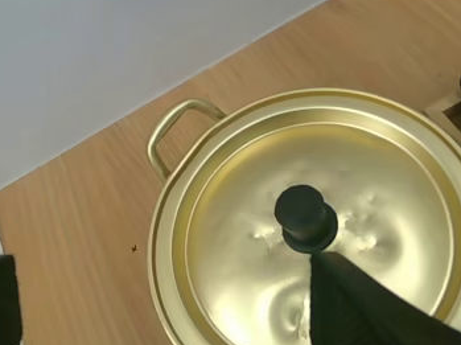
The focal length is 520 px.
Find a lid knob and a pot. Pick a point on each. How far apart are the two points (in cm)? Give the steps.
Lid knob: at (304, 214), depth ≈ 23.5 cm
Pot: at (410, 198), depth ≈ 25.3 cm
Difference across the image ≈ 5.6 cm
Depth difference = 25.3 − 23.5 = 1.8 cm
Distance = √(difference across the image² + depth difference²) = √(5.6² + 1.8²) = 5.9 cm
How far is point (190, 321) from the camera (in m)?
0.256
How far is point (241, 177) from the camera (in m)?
0.291
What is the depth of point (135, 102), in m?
0.439
